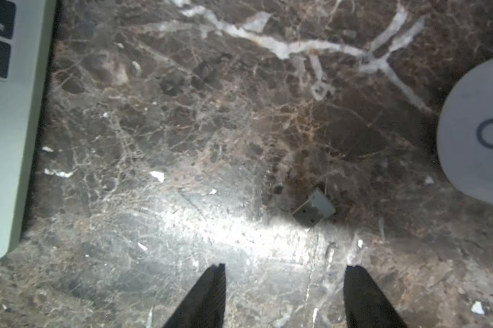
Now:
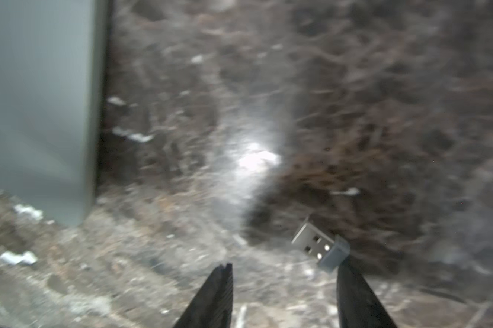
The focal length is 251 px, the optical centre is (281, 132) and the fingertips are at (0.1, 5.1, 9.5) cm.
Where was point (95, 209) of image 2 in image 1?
[22, 243]
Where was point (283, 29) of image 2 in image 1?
[156, 93]
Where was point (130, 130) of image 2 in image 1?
[57, 169]
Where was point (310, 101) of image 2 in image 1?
[178, 134]
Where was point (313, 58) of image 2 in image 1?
[176, 108]
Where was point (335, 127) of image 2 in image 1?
[195, 148]
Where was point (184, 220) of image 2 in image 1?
[98, 238]
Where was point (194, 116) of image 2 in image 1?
[104, 153]
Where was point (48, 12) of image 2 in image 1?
out of view
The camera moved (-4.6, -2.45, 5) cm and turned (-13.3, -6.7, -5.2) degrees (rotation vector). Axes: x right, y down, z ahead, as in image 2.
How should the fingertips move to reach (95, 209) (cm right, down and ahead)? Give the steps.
Match in image 1: (22, 243)
Lens distortion: small
Corrected for the turn = (22, 243) rotated by (13.3, 6.7, 5.2) degrees = (83, 153)
Shift in y = 153 - 209 = -56 px
Pixels from centre = 153 - 132 = 21 px
Depth = (focal length · move down - pixels from centre · move ahead) / shift = (251 · (-2.45) - 21 · 5) / (-56) = (-614.95 - 105) / (-56) = -719.95 / (-56) = 12.9 cm
Right of the camera ≈ -9.6 cm
Down from the camera ≈ 3.7 cm
Offset = (right, down, depth) - fingertips = (-9.6, 3.7, 12.9) - (0.1, 5.1, 9.5) = (-9.7, -1.4, 3.4) cm
Is that point where the fingertips would close? no
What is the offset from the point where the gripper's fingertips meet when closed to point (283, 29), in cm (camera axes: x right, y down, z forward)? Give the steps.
Match in image 1: (156, 93)
Lens distortion: small
Corrected for the turn = (156, 93) rotated by (13.3, 6.7, 5.2) degrees = (190, 23)
Shift in x = 190 - 283 = -93 px
Pixels from centre = 190 - 281 = -91 px
Depth = (focal length · move right - pixels from centre · move ahead) / shift = (251 · (-4.6) - (-91) · 5) / (-93) = (-1154.6 - (-455)) / (-93) = -699.6 / (-93) = 7.5 cm
Right of the camera ≈ 0.1 cm
Down from the camera ≈ -2.9 cm
Offset = (right, down, depth) - fingertips = (0.1, -2.9, 7.5) - (0.1, 5.1, 9.5) = (0.0, -8.0, -2.0) cm
Is that point where the fingertips would close? no
